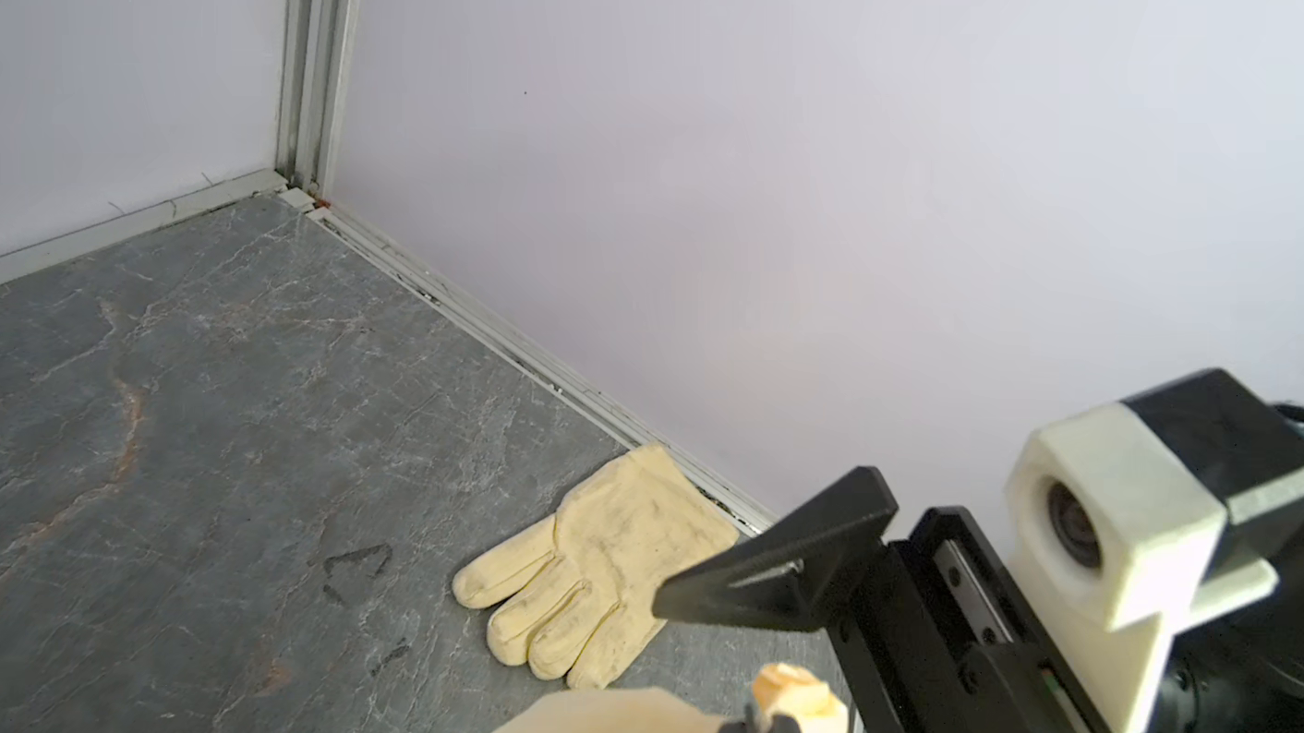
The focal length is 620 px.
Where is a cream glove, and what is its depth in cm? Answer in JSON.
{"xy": [633, 524], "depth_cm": 56.8}
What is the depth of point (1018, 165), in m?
0.49
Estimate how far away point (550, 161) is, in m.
0.58
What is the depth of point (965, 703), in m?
0.17
